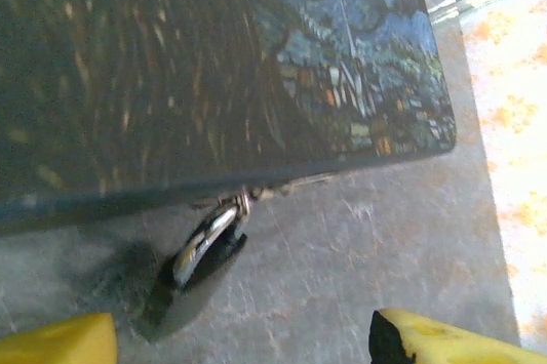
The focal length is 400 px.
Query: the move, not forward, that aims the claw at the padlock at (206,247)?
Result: left by 0.8 cm; up by 1.5 cm
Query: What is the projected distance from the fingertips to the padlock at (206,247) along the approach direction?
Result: 1.2 cm
